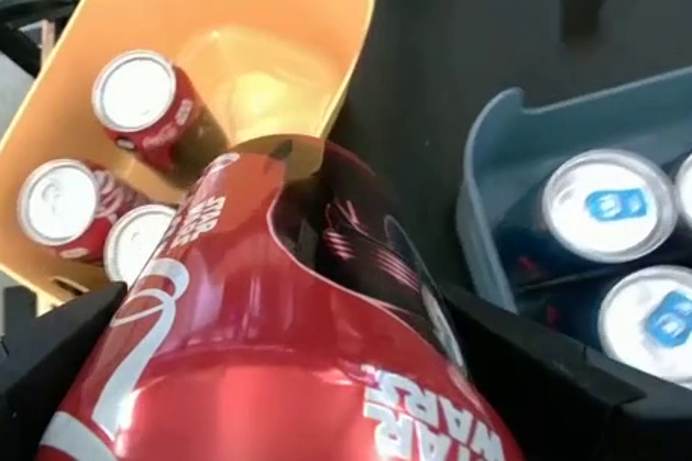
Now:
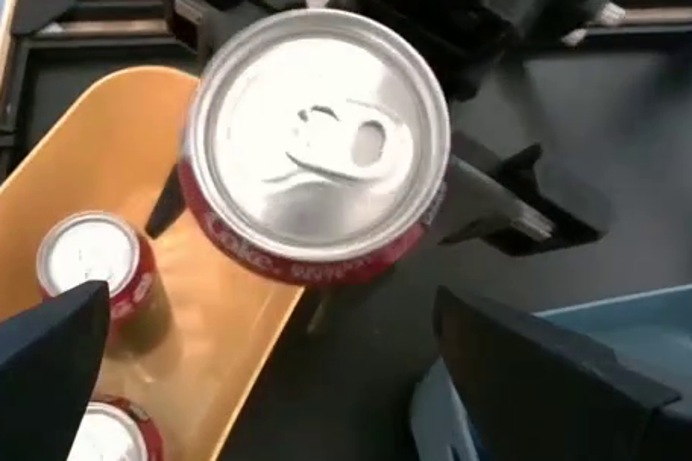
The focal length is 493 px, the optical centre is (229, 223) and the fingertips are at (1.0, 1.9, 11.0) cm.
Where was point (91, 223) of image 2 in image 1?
[134, 62]
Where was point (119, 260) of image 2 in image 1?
[159, 90]
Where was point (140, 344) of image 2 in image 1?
[199, 172]
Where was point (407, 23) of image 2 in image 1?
out of view
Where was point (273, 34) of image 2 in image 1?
out of view
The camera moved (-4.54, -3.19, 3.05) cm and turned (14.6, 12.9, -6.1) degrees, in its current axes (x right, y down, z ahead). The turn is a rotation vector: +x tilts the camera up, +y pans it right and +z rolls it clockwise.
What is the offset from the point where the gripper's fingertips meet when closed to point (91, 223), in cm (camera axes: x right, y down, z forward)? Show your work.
In image 1: (134, 62)
Lens distortion: small
With the camera's turn undone = (134, 62) rotated by (-14.6, -12.9, 6.1) degrees = (32, 172)
Parallax in x = 32 − 91 = -59 px
Pixels from centre = 32 − 229 = -197 px
Depth = (focal length × move right − pixels from centre × move ahead) ÷ parallax = (493 × (-4.54) − (-197) × 3.05) ÷ (-59) = (-2238.22 − (-600.85)) ÷ (-59) = -1637.37 ÷ (-59) = 27.8 cm
Right of the camera = (x − centre x) × depth ÷ focal length = (91 − 229) × 27.8 ÷ 493 = -7.8 cm
Down from the camera = (y − centre y) × depth ÷ focal length = (223 − 223) × 27.8 ÷ 493 = 0.0 cm
From the fingertips = (right, down, depth) − fingertips = (-7.8, 0.0, 27.8) − (1.0, 1.9, 11.0) = (-8.8, -1.9, 16.8) cm
Between the fingers? no
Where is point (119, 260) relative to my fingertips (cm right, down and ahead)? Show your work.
In image 1: (159, 90)
Lens distortion: small
With the camera's turn undone = (159, 90) rotated by (-14.6, -12.9, 6.1) degrees = (53, 203)
Parallax in x = 53 − 119 = -66 px
Pixels from centre = 53 − 229 = -176 px
Depth = (focal length × move right − pixels from centre × move ahead) ÷ parallax = (493 × (-4.54) − (-176) × 3.05) ÷ (-66) = (-2238.22 − (-536.8)) ÷ (-66) = -1701.42 ÷ (-66) = 25.8 cm
Right of the camera = (x − centre x) × depth ÷ focal length = (119 − 229) × 25.8 ÷ 493 = -5.8 cm
Down from the camera = (y − centre y) × depth ÷ focal length = (260 − 223) × 25.8 ÷ 493 = 1.9 cm
From the fingertips = (right, down, depth) − fingertips = (-5.8, 1.9, 25.8) − (1.0, 1.9, 11.0) = (-6.8, 0.0, 14.8) cm
Between the fingers? no
